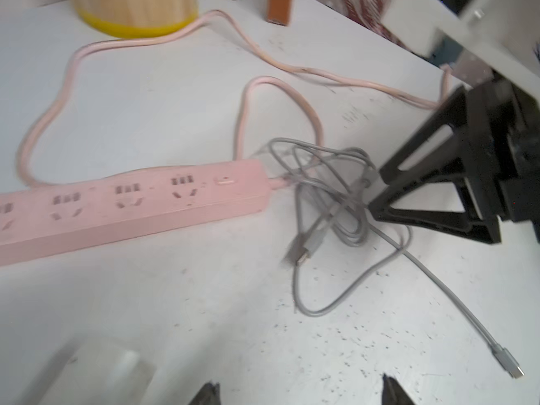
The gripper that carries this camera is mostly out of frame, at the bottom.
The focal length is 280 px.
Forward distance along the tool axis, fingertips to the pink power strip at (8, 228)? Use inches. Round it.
4 in
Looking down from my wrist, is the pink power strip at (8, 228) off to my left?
yes
